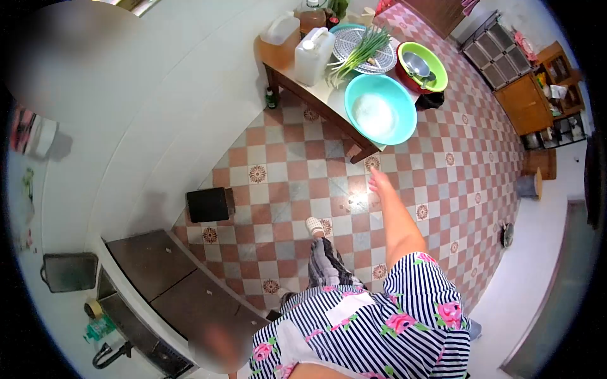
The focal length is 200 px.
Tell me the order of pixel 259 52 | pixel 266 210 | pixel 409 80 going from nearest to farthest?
pixel 259 52, pixel 409 80, pixel 266 210

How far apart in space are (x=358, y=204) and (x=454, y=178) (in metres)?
1.103

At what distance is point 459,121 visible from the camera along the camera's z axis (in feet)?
5.152

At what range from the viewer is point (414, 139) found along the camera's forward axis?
150.5 centimetres

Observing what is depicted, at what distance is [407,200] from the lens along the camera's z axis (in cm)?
138.5

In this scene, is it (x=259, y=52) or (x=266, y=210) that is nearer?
(x=259, y=52)

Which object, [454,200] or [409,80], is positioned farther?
[454,200]

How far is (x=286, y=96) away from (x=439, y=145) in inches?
58.65

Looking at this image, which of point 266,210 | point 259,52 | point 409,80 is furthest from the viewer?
point 266,210

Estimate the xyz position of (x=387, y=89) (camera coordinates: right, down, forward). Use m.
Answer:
(0.424, -0.457, 0.842)

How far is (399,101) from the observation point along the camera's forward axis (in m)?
0.841

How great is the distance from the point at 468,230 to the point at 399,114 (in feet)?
5.454

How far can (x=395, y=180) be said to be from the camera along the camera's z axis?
142.0cm

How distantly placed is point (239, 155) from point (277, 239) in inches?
26.62

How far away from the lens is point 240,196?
1342 millimetres

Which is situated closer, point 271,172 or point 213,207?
point 213,207

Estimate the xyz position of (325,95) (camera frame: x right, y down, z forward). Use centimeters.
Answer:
(10.7, -42.3, 90.9)

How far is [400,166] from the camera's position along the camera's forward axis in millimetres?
1456

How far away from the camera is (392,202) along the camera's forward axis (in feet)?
1.614

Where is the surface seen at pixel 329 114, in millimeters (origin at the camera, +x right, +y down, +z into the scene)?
(193, -493, 1428)

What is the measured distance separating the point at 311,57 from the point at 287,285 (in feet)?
4.719

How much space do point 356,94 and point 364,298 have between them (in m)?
0.858

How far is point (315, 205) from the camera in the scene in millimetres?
1357
